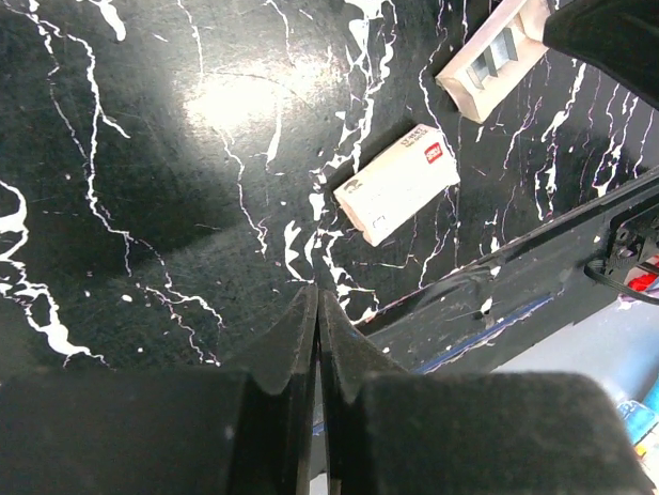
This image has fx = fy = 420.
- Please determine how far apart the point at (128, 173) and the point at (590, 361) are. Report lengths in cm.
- Roughly 52.8 centimetres
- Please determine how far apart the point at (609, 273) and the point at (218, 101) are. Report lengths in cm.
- Roughly 37.5 centimetres
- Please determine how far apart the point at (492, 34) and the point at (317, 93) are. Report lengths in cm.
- Roughly 8.5 centimetres
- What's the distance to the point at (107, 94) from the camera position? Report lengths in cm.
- Roughly 13.8 centimetres
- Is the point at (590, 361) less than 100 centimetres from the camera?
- Yes
